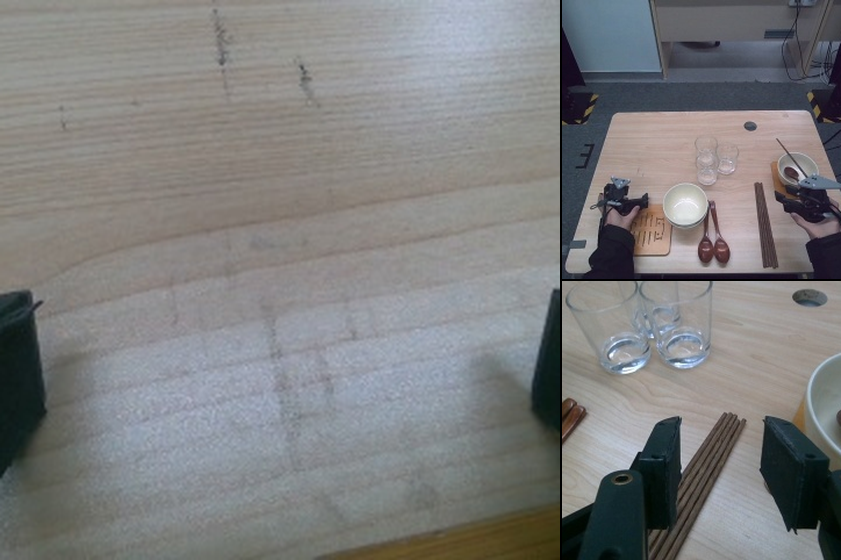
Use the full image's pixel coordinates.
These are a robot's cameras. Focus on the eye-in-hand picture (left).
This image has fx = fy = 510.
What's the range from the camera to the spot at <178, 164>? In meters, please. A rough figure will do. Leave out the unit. 0.12
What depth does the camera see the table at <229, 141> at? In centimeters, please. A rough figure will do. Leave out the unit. 13
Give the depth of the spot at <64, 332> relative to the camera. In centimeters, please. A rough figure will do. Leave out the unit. 11
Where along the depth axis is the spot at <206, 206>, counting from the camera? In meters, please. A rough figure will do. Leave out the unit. 0.12
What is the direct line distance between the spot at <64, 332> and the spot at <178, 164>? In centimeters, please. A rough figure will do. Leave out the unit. 5
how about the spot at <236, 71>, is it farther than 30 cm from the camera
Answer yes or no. no
